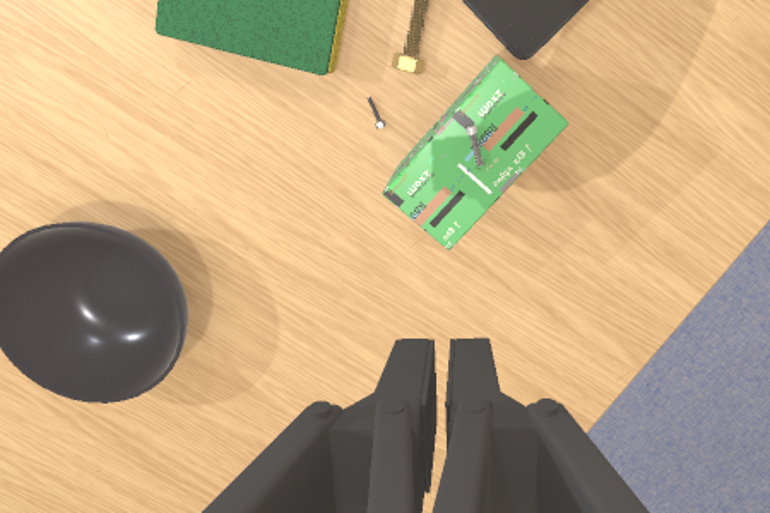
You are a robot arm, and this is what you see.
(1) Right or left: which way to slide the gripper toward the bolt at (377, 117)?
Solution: left
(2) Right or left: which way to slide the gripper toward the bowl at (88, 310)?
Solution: left
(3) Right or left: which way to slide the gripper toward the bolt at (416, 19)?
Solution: left
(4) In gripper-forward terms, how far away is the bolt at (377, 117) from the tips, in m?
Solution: 0.297 meters
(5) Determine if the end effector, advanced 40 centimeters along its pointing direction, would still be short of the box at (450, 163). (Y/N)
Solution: N
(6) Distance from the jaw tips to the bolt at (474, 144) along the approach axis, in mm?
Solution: 210 millimeters
